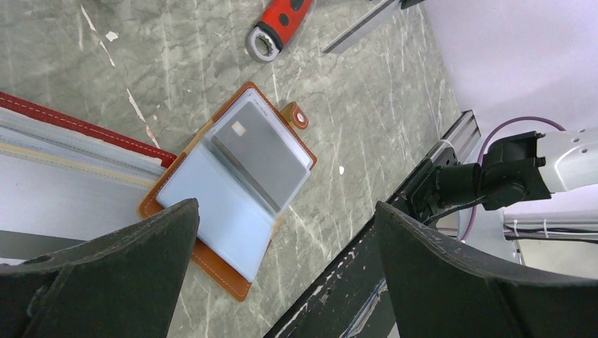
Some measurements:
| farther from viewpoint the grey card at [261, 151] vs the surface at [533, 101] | surface at [533, 101] |
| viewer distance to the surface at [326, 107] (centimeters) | 35 |
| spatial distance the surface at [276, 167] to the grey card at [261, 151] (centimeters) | 2 |
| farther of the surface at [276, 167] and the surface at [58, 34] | surface at [276, 167] |
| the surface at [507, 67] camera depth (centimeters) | 60 |
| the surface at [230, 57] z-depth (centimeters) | 27 |
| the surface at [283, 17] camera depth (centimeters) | 30 |
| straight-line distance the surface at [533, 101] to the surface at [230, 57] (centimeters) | 63 |
